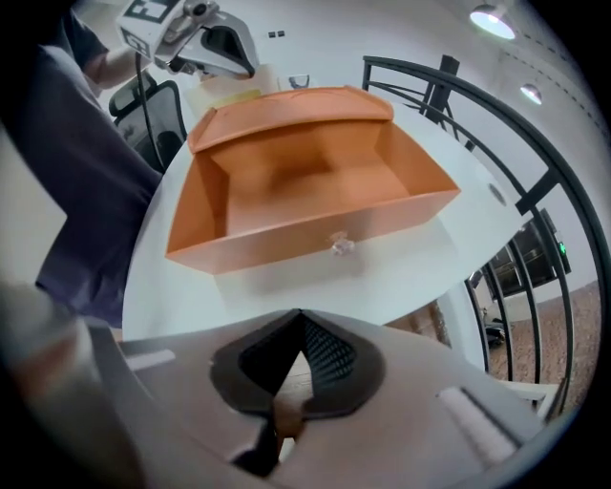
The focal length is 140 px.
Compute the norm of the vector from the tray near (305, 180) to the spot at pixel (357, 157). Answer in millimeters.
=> 88 millimeters.
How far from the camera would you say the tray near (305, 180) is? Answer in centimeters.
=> 16.7 centimeters.
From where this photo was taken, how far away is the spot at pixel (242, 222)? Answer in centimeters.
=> 14.9 centimeters.
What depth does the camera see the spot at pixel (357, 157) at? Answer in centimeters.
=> 18.2 centimeters.
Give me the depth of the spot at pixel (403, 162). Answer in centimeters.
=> 14.3 centimeters.
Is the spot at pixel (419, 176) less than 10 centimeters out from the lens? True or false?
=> False.
